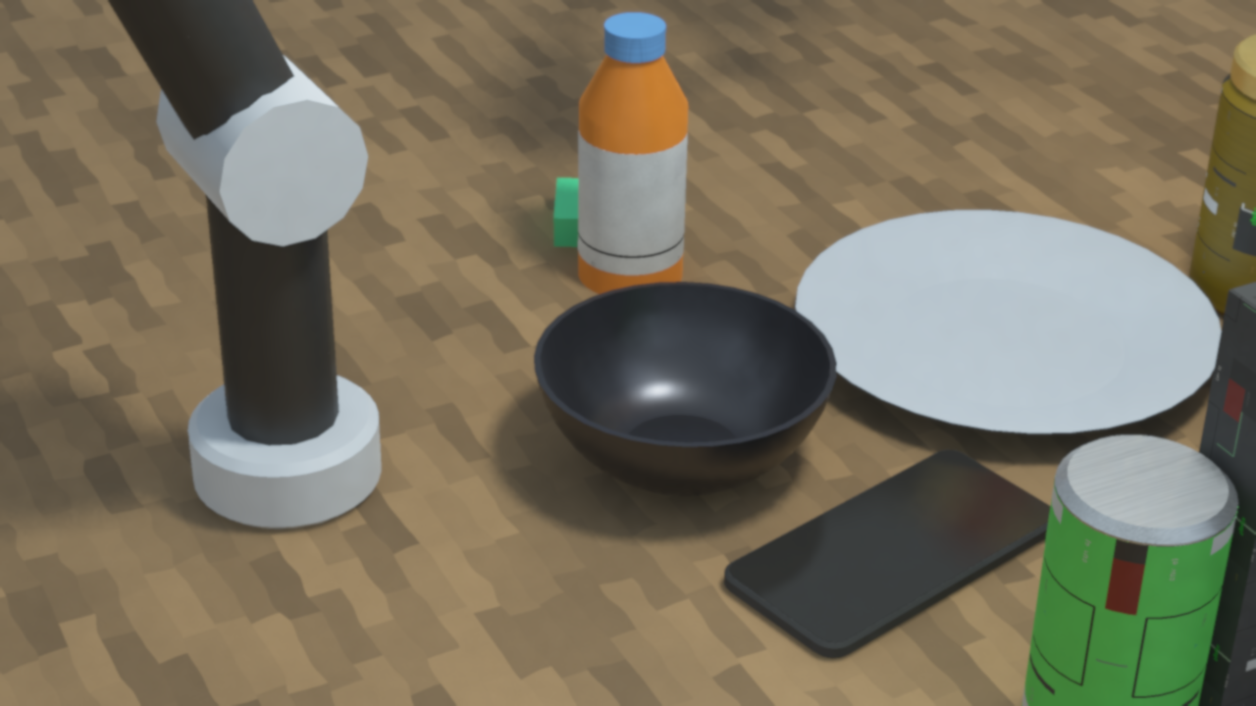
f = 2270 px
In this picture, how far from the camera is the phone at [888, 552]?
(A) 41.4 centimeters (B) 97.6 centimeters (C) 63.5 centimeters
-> B
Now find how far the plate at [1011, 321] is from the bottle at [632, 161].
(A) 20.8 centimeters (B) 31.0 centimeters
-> A
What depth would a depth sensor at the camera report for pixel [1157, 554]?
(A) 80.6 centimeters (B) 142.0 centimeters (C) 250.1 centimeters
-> A
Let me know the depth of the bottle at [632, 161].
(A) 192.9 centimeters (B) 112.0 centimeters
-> B
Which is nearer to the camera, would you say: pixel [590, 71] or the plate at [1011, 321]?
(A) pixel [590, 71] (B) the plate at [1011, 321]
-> B
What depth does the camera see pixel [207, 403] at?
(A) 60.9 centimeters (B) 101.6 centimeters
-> B
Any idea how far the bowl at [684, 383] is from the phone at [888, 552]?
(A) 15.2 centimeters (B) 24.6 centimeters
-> A
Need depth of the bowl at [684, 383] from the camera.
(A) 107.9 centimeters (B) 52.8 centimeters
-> A
